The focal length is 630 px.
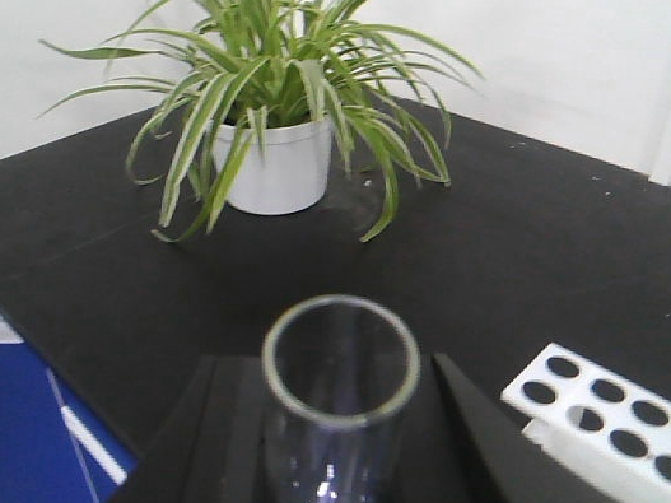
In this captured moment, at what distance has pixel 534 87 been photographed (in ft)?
3.10

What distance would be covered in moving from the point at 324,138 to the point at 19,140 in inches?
19.28

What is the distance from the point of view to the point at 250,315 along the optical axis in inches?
25.27

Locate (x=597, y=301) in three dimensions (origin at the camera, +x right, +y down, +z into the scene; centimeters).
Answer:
(27.4, 5.2, 66.7)

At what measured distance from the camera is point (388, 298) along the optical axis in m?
0.67

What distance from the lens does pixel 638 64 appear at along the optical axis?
829mm

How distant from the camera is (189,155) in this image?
589 mm

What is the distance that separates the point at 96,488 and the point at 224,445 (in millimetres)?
939

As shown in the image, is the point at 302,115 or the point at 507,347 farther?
the point at 302,115

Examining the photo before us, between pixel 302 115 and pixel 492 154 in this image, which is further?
pixel 492 154

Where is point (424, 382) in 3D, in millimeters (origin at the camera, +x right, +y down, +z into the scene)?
(15, 22, 106)

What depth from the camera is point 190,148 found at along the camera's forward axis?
1.941 feet

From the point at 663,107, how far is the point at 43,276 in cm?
79.5

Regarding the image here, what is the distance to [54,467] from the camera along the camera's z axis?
90.1 centimetres

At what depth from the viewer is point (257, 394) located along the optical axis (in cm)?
10.5

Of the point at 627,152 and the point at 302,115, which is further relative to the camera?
the point at 627,152

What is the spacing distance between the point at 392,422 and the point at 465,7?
98.0 cm

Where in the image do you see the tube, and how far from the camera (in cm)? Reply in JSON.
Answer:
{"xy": [336, 484], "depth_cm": 8.9}
